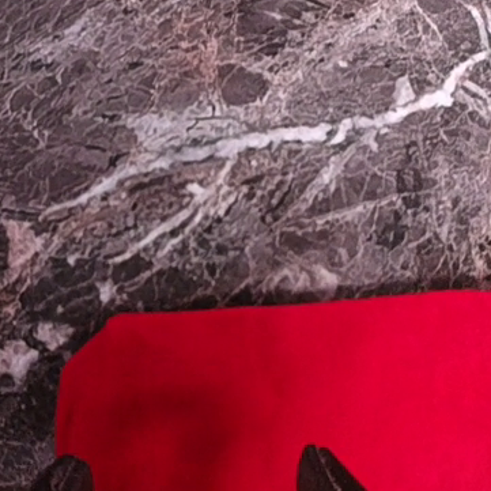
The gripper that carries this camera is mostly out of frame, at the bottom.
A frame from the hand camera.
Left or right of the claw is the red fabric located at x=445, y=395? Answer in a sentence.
Compared with the jaws, the red fabric located at x=445, y=395 is off to the right.
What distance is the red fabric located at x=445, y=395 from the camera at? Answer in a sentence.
The distance between the lens and the red fabric located at x=445, y=395 is 118 mm.
